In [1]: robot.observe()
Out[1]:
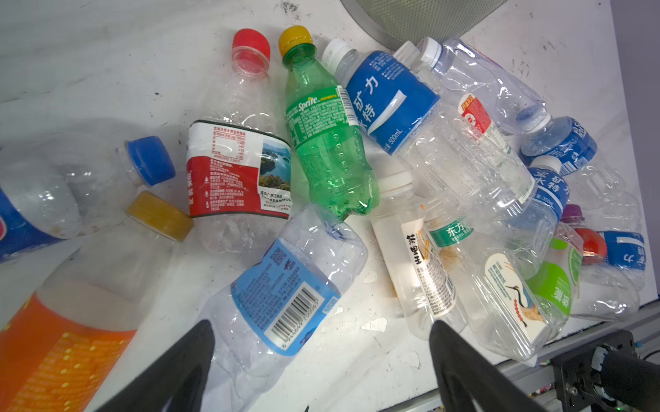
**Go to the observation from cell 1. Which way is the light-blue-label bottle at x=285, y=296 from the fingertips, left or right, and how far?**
2.2 cm left.

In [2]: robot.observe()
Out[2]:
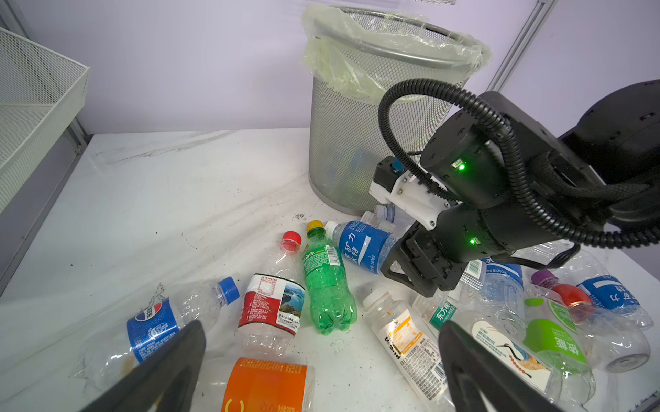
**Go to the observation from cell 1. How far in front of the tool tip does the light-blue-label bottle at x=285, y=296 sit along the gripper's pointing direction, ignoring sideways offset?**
4.3 cm.

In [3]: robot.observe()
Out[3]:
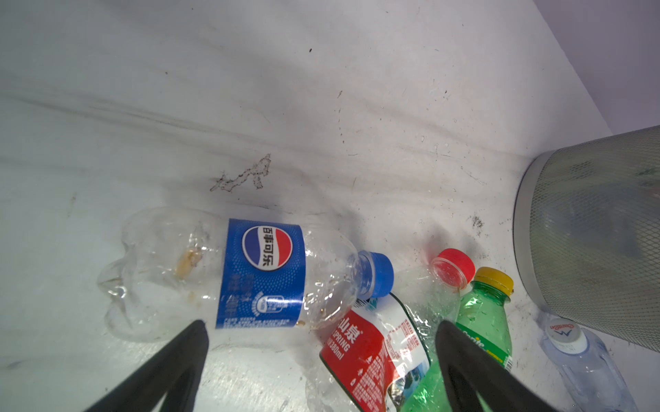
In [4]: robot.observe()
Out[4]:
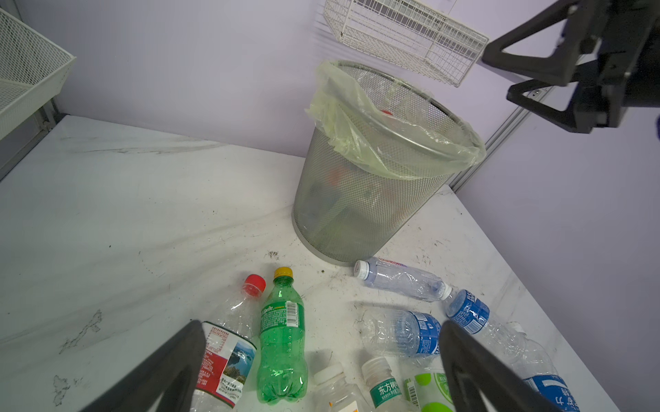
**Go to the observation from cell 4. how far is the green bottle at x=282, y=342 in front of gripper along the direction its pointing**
12.7 cm.

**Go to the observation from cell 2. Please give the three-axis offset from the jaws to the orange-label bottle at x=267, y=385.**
5.5 cm left, 16.9 cm down and 7.0 cm forward.

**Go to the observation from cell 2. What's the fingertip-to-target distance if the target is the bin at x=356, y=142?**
31.0 cm.

